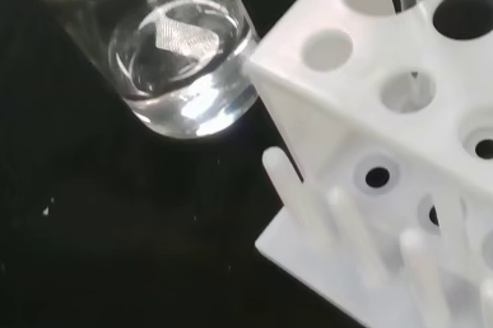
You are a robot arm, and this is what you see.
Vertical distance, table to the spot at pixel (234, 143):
0 inches
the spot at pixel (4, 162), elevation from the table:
0 inches
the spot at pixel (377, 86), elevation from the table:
4 inches
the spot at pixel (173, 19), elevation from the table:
3 inches
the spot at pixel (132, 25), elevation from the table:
3 inches
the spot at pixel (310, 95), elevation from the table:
3 inches
